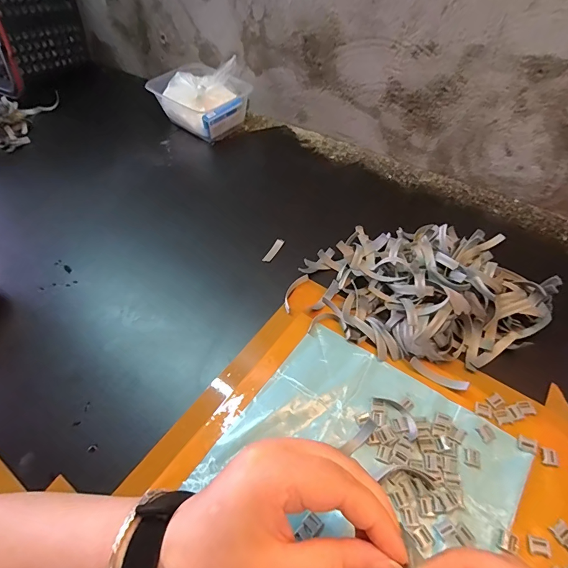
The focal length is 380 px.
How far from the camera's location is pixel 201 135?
621 millimetres

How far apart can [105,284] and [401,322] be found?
13.19 inches

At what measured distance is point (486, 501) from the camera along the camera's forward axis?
11.02 inches

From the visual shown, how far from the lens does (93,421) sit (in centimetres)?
33.5

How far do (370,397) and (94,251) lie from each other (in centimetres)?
37.8

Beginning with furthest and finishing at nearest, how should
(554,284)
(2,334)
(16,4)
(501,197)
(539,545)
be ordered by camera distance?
(16,4), (501,197), (2,334), (554,284), (539,545)

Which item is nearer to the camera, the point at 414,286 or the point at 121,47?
the point at 414,286

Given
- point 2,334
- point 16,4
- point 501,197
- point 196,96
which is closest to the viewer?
point 2,334

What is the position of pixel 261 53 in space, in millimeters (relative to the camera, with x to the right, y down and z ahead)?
(-35, -360, 588)

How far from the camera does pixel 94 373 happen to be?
0.36m

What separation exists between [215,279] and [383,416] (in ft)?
0.77

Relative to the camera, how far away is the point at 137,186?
0.57m

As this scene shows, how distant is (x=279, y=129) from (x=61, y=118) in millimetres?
488

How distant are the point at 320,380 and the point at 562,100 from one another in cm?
38.1

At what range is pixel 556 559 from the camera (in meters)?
0.25

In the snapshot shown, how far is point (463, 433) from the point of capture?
0.31 metres

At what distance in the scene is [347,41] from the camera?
1.607 ft

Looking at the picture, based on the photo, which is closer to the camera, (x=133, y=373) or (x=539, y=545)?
(x=539, y=545)

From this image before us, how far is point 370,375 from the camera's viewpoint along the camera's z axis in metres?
0.35

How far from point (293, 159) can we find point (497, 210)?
0.29m

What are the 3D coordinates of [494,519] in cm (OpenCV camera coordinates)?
(15.2, 17.0, 27.1)

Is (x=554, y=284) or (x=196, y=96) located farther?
(x=196, y=96)

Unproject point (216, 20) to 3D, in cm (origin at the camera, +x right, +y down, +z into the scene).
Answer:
(-10.8, -42.2, 60.3)
